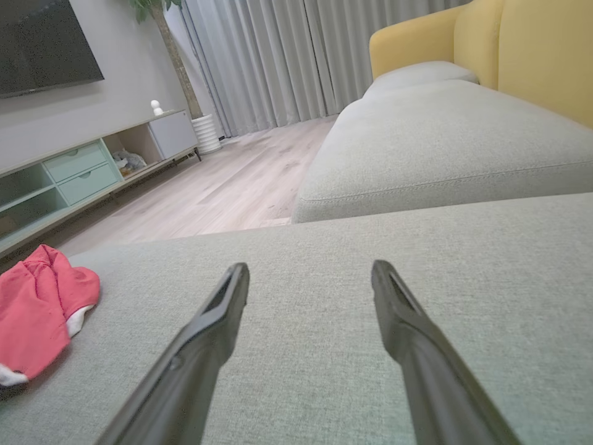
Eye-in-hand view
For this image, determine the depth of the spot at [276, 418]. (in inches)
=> 6.0 inches.
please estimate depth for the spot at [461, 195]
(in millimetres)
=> 475 millimetres.
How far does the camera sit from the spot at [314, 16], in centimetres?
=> 324.8 centimetres.
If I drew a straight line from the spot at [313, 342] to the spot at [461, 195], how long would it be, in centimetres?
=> 39.7 centimetres.
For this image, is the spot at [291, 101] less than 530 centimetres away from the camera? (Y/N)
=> Y.
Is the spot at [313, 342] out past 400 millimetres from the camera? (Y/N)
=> N.
